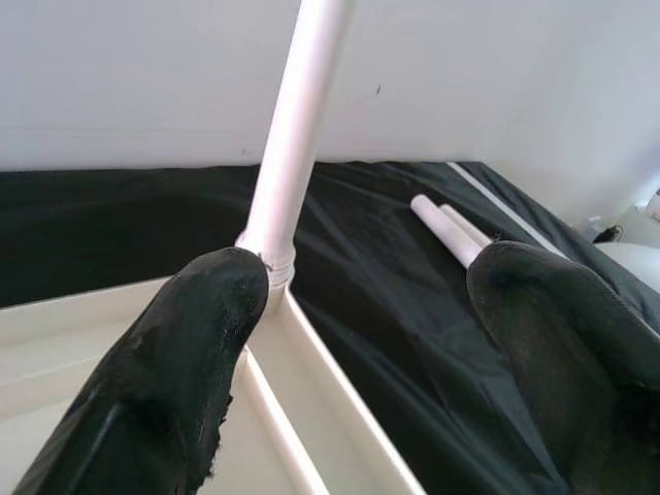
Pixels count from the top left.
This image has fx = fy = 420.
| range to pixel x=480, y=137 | 31.2 inches |
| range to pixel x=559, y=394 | 2.7 inches |
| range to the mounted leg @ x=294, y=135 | 9.7 inches |
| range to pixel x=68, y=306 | 11.0 inches |
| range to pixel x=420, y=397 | 12.9 inches |
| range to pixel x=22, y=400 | 8.9 inches |
